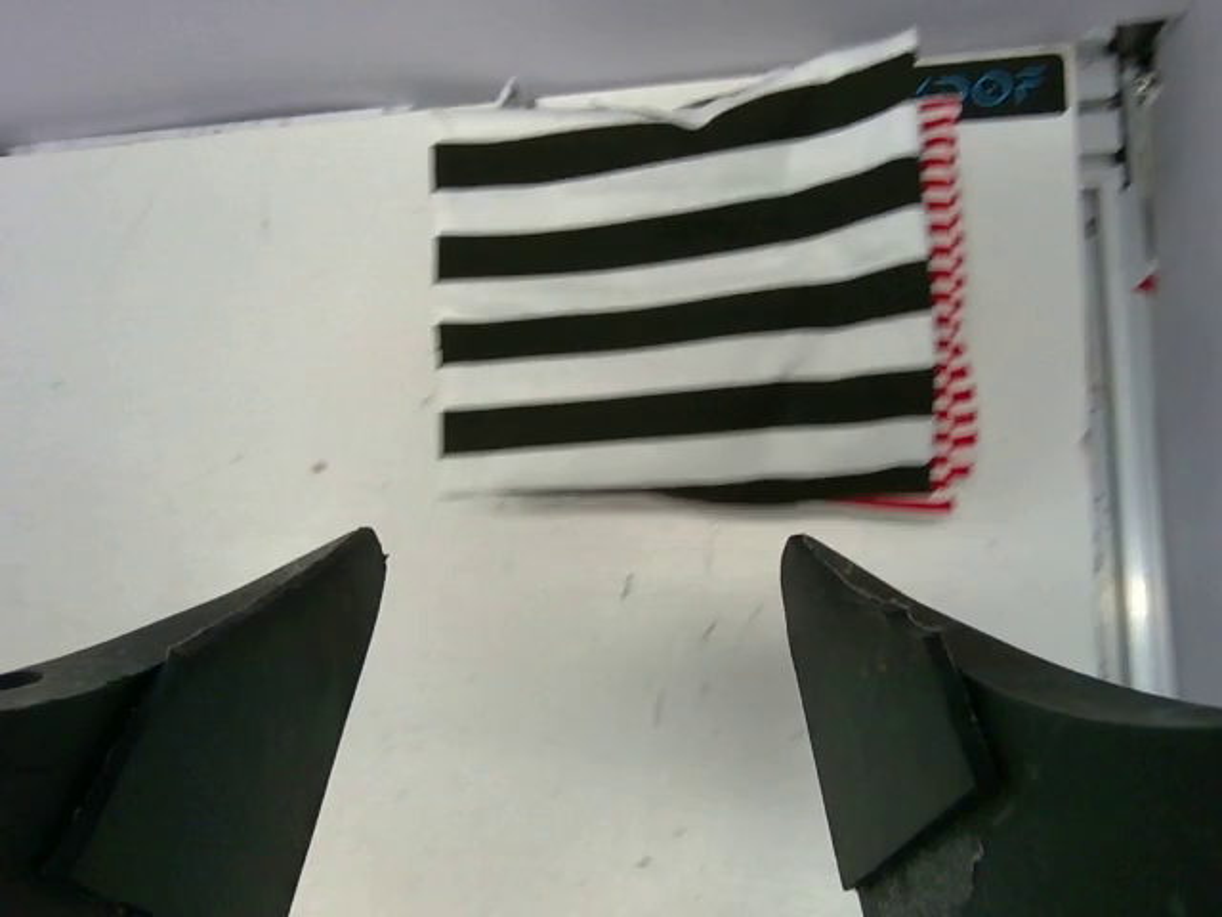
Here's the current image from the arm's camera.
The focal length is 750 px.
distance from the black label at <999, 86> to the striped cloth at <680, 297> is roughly 21 cm
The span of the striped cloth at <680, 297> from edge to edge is 20 cm.
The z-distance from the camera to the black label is 37 cm.
